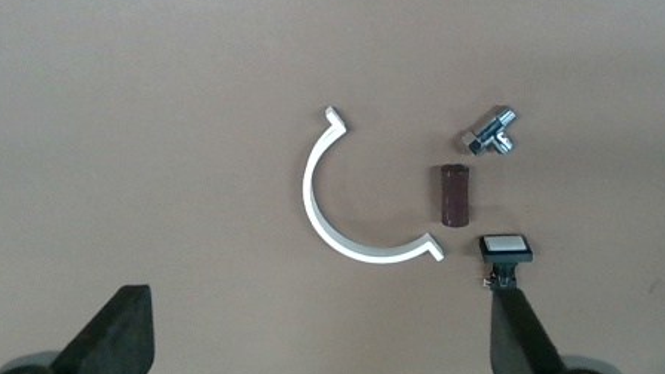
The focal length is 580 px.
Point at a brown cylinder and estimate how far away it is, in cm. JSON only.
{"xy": [453, 171], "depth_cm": 59.2}
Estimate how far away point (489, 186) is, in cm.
61.7
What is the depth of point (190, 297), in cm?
64.5
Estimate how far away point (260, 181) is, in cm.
61.9
